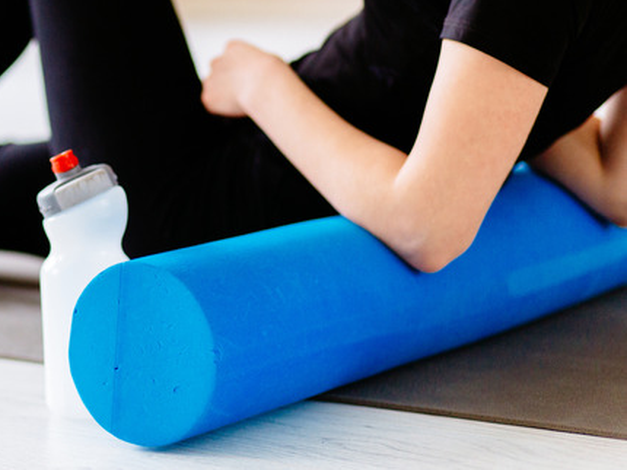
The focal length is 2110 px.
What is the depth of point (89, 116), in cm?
198.1
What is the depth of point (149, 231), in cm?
200.0
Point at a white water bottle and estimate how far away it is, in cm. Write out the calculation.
Position in the image: (73, 262)
Opposite edges: (53, 410), (88, 168)
Span in the image = sqrt((88 - 53)^2 + (410 - 168)^2) = 245 px
True span: about 20.7 cm
Distance from the camera = focal length * true span / span in the image = 2110 * 20.7 / 245 = 178.3 cm
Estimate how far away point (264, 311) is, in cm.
175.4
